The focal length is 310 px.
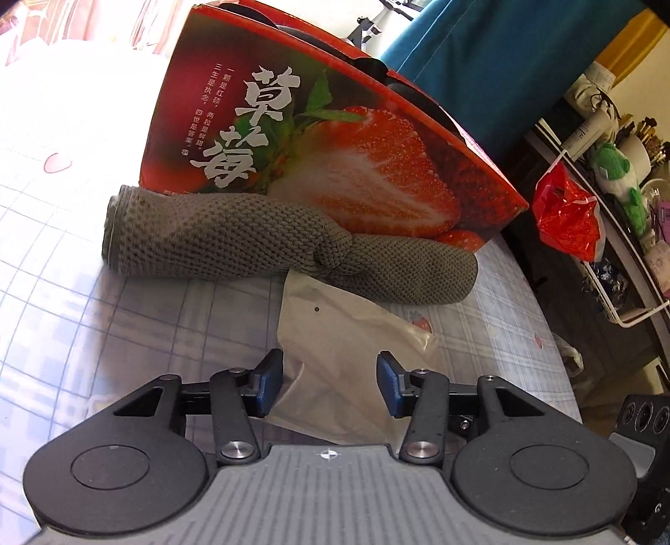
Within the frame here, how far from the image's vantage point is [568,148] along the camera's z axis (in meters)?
0.467

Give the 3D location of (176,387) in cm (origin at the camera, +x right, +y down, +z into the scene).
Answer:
(-4.7, 3.2, 8.5)

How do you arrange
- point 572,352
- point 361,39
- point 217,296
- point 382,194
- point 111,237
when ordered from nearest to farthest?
point 111,237 < point 217,296 < point 382,194 < point 572,352 < point 361,39

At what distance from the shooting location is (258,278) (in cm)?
19.6

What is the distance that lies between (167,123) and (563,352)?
69.0 cm

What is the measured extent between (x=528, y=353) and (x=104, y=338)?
46.8 centimetres

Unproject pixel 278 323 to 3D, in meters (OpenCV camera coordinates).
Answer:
(-0.031, 0.024, 0.185)

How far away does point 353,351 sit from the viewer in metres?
0.180

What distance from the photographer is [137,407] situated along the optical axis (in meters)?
0.074

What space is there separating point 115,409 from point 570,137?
772 mm

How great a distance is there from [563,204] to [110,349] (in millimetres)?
577

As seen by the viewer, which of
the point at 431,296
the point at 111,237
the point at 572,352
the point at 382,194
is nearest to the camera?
the point at 111,237

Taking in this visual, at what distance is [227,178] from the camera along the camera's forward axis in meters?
0.188

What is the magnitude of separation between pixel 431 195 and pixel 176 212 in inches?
7.02

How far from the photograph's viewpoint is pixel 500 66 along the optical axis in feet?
1.213

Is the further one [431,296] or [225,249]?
[431,296]

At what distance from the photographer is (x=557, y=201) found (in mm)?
403

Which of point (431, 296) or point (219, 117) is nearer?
point (219, 117)

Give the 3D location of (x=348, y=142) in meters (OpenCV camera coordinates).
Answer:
(0.011, -0.087, 0.180)

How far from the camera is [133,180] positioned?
181 mm

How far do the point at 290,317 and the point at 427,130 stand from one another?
14.6 cm

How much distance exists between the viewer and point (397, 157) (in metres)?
0.193

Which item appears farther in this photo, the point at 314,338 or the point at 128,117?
the point at 128,117
